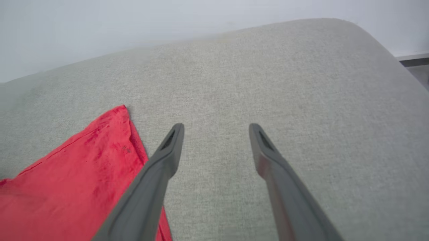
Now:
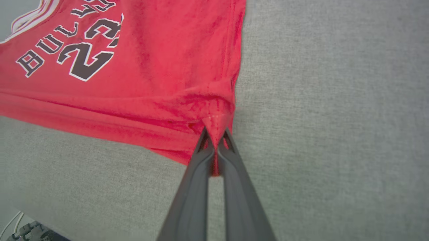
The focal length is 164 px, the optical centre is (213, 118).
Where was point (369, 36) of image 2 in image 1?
[281, 126]
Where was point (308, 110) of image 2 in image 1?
[245, 201]
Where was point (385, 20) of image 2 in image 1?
[291, 110]
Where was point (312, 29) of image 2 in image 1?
[238, 127]
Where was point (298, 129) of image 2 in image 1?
[240, 221]
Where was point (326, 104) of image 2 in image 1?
[258, 194]
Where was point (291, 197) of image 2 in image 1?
out of view
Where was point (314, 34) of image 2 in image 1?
[241, 131]
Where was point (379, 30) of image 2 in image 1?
[288, 120]
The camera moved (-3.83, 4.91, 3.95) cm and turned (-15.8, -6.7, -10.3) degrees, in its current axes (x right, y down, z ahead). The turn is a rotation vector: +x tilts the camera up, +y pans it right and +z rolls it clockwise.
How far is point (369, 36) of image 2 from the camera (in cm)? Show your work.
In image 1: (281, 126)
Lens distortion: too large to triangulate
Depth: about 14.2 cm
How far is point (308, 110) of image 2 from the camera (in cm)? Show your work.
In image 1: (245, 201)
Lens distortion: small
Corrected for the turn = (245, 201) rotated by (15.8, 6.7, 10.3) degrees = (251, 157)
Parallax in x = 251 - 308 = -57 px
Pixels from centre = 251 - 213 = 38 px
Depth = (focal length * move right - pixels from centre * move ahead) / parallax = (164 * (-3.83) - 38 * 3.95) / (-57) = (-628.12 - 150.1) / (-57) = -778.22 / (-57) = 13.7 cm
